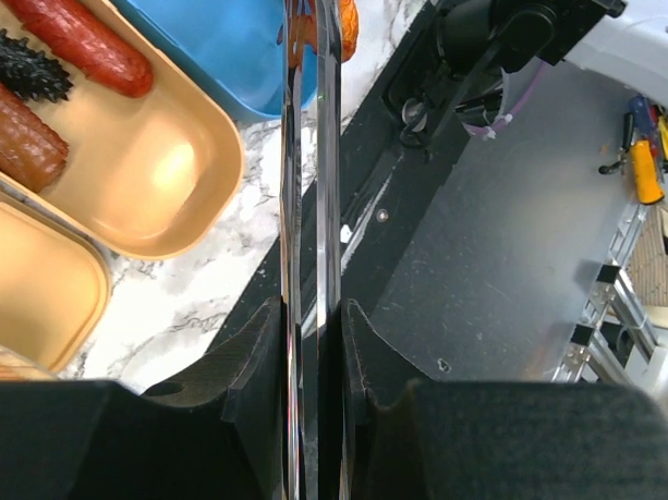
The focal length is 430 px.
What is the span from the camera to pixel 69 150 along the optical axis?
242mm

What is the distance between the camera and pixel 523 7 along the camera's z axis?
0.300m

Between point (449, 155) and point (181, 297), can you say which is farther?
point (449, 155)

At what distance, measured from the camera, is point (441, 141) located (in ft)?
1.397

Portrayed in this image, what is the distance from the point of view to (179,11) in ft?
0.879

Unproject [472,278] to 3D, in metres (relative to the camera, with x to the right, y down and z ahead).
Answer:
(0.157, 0.032, 0.484)

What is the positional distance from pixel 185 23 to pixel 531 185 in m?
0.430

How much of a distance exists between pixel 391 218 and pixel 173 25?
0.764 ft

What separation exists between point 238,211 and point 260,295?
0.068 metres

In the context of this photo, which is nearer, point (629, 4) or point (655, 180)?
point (629, 4)

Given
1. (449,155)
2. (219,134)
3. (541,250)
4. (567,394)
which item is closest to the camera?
(567,394)

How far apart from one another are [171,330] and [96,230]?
0.086m

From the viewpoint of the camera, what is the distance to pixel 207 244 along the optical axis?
0.304 meters

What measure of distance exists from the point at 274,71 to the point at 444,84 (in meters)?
0.174

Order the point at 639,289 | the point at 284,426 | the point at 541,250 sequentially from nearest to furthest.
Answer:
the point at 284,426 → the point at 541,250 → the point at 639,289

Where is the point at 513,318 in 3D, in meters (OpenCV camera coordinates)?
(0.231, 0.088, 0.546)

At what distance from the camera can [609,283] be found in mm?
664

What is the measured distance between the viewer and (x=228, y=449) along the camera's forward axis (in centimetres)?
6.9

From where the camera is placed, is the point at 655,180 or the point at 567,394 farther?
the point at 655,180

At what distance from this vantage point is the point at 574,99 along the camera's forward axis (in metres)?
0.561

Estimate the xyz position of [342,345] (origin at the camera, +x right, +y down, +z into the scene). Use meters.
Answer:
(0.002, 0.027, 0.119)

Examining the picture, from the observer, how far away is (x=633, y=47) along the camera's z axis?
0.982 feet

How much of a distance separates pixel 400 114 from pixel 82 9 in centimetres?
25.3
